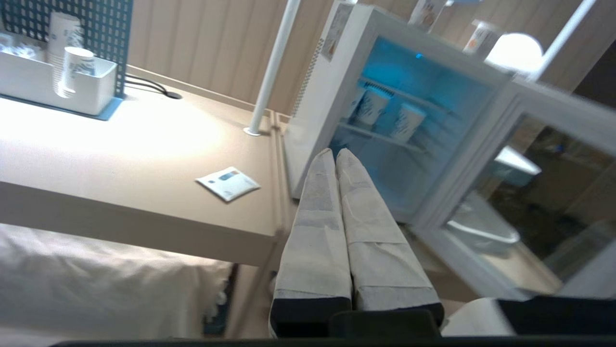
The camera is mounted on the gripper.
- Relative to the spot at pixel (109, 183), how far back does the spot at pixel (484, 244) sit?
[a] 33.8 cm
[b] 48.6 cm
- a
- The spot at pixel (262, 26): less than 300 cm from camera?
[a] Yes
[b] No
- a
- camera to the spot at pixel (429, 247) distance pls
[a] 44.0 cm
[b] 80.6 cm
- b
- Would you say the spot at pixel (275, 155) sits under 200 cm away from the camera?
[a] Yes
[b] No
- a
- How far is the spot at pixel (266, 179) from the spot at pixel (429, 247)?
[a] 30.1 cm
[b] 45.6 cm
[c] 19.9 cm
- b
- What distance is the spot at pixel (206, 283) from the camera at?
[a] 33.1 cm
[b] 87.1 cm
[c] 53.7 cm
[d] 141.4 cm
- b
